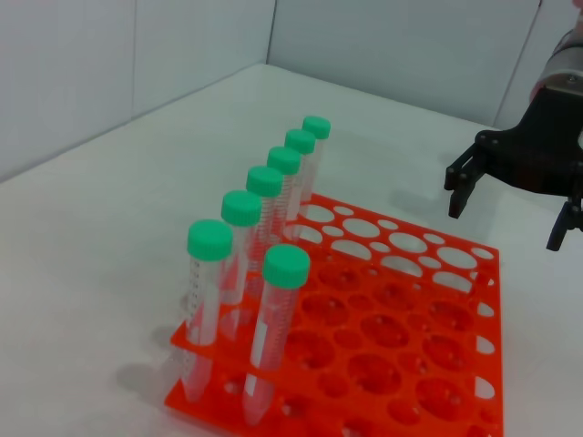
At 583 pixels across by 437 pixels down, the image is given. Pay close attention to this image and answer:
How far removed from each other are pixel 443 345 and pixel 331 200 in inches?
6.29

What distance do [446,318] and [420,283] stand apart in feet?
0.098

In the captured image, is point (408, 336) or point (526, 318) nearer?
point (408, 336)

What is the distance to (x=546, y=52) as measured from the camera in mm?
820

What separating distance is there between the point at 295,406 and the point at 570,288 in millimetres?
321

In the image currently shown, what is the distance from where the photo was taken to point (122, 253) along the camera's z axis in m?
0.423

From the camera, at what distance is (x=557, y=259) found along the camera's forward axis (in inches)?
21.66

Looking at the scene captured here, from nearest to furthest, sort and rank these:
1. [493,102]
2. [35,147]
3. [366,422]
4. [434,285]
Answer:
[366,422] → [434,285] → [35,147] → [493,102]

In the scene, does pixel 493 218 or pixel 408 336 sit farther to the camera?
pixel 493 218

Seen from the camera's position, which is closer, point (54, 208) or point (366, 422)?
point (366, 422)

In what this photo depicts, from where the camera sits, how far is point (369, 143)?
0.717 meters

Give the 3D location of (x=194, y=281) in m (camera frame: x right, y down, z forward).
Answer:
(-0.044, 0.029, 0.268)

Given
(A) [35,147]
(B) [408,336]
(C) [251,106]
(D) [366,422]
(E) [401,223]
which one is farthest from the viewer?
(C) [251,106]

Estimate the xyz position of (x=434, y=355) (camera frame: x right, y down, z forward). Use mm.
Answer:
(86, 78, 324)

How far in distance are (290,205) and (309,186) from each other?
4.0cm

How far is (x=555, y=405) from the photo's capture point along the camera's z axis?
376mm

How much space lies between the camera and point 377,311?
0.336 meters

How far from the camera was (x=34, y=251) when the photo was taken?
40.5 centimetres

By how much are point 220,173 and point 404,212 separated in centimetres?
19.2

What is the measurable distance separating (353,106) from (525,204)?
0.986 feet

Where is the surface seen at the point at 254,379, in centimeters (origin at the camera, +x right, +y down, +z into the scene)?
(-1.6, 8.2, 28.7)

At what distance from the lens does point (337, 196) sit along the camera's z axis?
57.5 cm

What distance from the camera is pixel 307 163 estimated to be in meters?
0.400
